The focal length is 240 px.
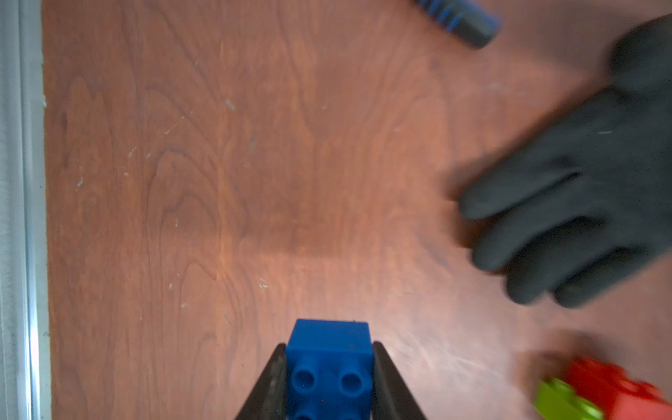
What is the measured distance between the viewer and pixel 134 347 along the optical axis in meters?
0.17

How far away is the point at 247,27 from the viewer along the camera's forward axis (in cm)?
15.5

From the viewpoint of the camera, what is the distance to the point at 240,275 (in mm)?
165

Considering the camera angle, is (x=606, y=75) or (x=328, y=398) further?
(x=606, y=75)

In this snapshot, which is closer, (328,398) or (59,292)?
(328,398)

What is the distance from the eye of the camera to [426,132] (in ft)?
0.52

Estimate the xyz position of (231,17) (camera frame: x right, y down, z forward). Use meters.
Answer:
(-0.066, -0.123, 0.155)

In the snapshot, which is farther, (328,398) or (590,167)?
(590,167)

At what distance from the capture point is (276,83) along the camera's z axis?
15.7 cm

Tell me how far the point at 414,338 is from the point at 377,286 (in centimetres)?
4.4

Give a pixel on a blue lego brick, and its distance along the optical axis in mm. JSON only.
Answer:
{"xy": [329, 366], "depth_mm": 77}

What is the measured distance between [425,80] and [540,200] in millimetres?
98

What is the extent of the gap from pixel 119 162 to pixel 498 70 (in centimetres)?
26.2

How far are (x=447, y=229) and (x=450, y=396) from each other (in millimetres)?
114

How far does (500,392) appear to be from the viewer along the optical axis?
169 mm

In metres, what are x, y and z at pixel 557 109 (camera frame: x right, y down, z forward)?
(0.150, -0.066, 0.155)

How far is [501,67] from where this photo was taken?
0.15 metres

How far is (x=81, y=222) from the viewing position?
166mm
